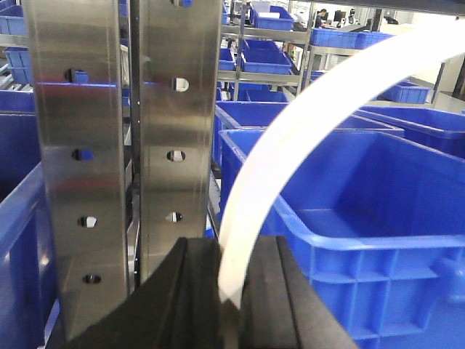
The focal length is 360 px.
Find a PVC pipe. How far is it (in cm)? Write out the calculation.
Location: (305, 123)
Edge pixels: (222, 252), (421, 28)
Apparent size = sqrt((421 - 222)^2 + (252 - 28)^2) = 300 px
Actual size: about 7.6 cm
Depth = focal length * actual size / apparent size = 360 * 7.6 / 300 = 9.1 cm
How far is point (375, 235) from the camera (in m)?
0.607
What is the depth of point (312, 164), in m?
0.662
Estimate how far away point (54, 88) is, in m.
0.204
